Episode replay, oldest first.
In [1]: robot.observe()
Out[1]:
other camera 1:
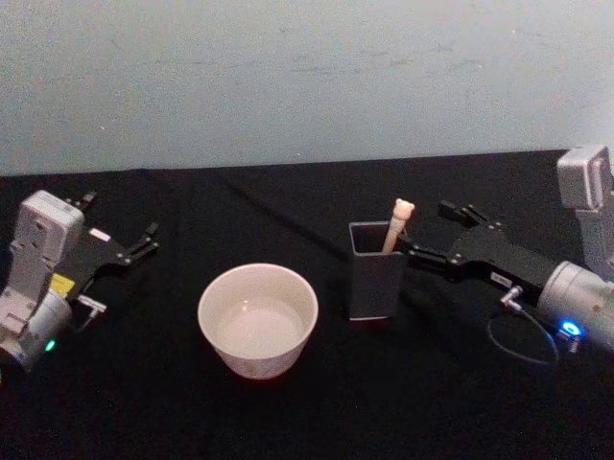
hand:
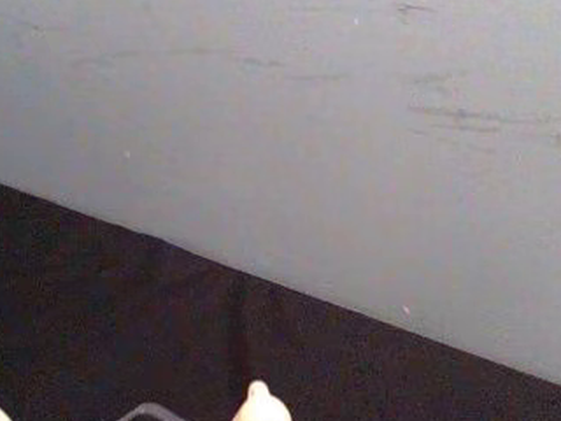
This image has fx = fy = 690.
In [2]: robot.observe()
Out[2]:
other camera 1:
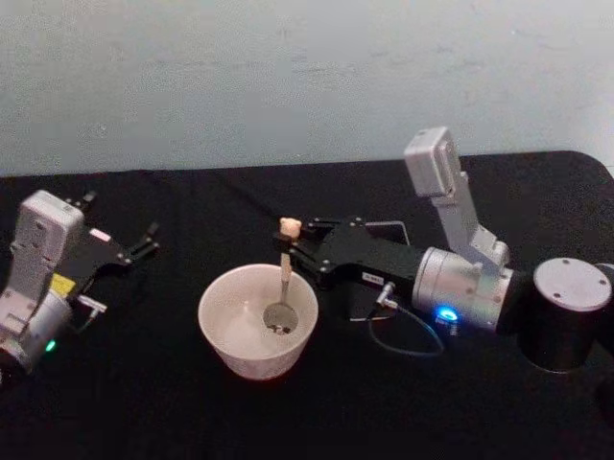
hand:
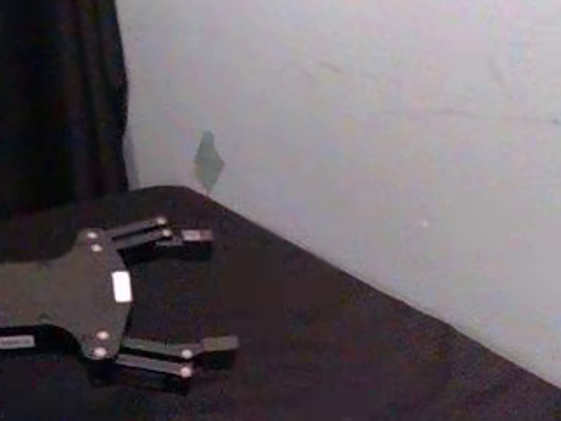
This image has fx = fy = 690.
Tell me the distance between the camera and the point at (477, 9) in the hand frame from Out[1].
41.0 centimeters.
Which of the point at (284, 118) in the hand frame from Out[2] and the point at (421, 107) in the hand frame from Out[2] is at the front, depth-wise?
The point at (421, 107) in the hand frame from Out[2].
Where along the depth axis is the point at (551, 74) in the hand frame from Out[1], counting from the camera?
39.8 centimeters.
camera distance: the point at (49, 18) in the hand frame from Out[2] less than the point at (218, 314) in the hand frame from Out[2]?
No.
